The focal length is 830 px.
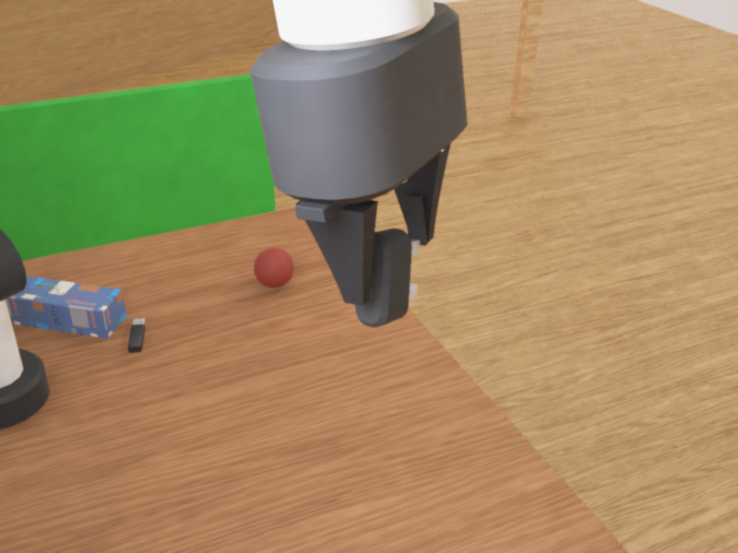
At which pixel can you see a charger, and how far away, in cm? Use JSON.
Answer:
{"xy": [389, 278], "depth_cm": 37.1}

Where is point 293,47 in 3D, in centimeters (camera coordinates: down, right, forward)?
(-8.9, -2.9, 32.4)

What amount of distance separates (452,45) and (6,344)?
0.557 meters

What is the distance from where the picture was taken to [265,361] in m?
0.848

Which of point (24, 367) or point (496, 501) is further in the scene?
point (24, 367)

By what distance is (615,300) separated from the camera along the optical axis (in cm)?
267.3

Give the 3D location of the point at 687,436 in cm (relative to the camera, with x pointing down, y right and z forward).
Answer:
(41.1, 81.8, 214.1)

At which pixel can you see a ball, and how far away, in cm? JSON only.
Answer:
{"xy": [273, 267], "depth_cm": 93.4}

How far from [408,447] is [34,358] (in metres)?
0.363

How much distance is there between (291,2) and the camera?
12.15 inches

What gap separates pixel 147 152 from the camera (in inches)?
48.05

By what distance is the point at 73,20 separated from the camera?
157.50 inches

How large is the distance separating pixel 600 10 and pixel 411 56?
5.889 metres

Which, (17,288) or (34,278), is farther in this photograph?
(34,278)

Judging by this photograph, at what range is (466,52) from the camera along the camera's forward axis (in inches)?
191.17

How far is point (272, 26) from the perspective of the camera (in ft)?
16.234

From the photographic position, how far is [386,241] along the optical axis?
36.8cm

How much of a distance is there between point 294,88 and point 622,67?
15.543 ft

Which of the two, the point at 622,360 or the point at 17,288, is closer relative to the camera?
the point at 17,288
